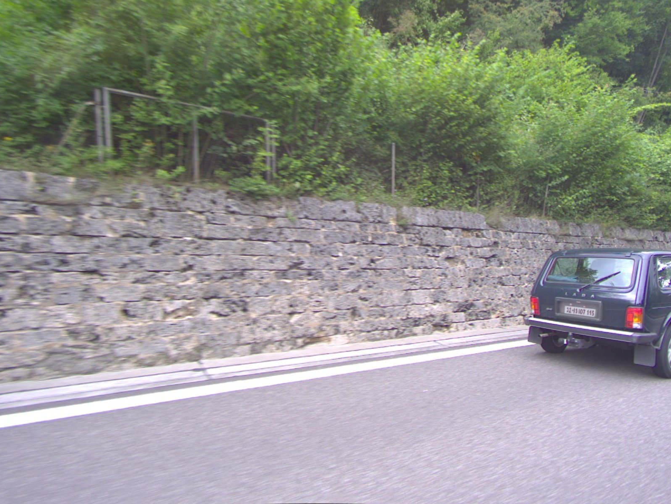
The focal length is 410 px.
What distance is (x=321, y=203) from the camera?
702cm

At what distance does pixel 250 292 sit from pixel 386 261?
264 centimetres

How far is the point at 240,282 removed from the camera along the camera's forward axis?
5821mm

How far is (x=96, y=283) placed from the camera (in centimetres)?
484

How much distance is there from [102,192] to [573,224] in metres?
11.1

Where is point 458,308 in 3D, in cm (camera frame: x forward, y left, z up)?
(824, -242, -107)

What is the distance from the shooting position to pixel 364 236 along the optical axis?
285 inches

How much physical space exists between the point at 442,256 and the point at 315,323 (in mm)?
3221

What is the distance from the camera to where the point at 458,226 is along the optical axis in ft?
28.4

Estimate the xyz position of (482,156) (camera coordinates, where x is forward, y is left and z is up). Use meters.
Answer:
(9.76, -3.40, 2.13)

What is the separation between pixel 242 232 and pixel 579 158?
9.79 metres

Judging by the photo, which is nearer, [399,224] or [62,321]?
[62,321]

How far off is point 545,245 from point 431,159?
12.5 ft

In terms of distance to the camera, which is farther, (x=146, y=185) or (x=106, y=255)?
(x=146, y=185)

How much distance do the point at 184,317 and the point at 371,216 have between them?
12.1 ft

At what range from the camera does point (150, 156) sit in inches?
234

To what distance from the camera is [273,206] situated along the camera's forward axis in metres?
6.50

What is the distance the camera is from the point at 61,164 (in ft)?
16.7

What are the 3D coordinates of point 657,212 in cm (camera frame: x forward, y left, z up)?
(1452, -1094, 128)

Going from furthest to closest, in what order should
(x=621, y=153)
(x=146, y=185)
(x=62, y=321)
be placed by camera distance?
(x=621, y=153), (x=146, y=185), (x=62, y=321)

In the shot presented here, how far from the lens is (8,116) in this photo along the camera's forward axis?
4.96 meters

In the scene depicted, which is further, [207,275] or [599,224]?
[599,224]

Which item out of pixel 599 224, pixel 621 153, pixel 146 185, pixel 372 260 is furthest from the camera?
pixel 621 153
